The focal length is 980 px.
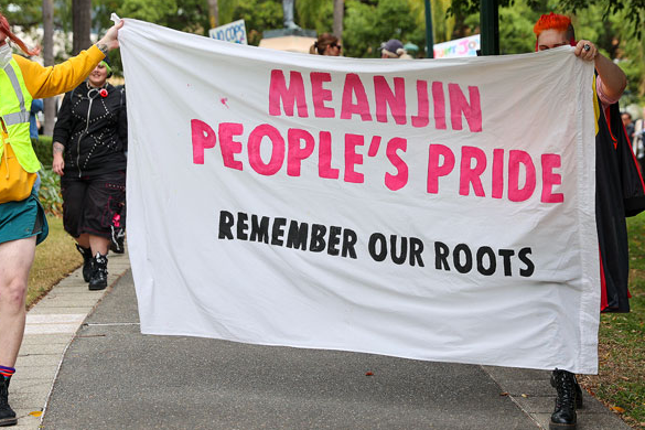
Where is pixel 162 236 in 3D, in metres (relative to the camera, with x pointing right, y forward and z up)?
(-0.80, 4.87, -0.11)

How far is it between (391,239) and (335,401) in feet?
2.83

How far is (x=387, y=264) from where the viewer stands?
15.7 ft

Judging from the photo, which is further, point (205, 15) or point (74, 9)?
point (205, 15)

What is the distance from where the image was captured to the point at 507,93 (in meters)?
4.74

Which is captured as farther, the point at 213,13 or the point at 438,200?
the point at 213,13

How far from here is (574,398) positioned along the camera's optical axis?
4.58m

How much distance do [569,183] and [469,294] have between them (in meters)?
0.71

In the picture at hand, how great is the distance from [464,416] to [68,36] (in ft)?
131

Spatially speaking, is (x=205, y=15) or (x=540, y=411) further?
(x=205, y=15)

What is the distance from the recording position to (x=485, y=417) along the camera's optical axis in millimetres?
4679

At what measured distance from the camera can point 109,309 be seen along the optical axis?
716 cm

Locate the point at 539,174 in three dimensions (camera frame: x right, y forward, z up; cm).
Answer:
(104, 470, 19)

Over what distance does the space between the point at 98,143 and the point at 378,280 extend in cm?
389

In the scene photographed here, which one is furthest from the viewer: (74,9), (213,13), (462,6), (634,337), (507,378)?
(213,13)

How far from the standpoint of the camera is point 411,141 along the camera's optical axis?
4794 millimetres

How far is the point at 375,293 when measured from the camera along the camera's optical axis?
4791 millimetres

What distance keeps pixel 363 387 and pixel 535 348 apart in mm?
991

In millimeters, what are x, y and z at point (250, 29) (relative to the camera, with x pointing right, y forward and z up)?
(-3024, 41192, 7840)

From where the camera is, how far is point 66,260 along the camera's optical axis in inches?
388

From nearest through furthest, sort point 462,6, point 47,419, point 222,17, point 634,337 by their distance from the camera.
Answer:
point 47,419, point 634,337, point 462,6, point 222,17

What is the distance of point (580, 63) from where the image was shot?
462 cm

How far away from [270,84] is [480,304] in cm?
148
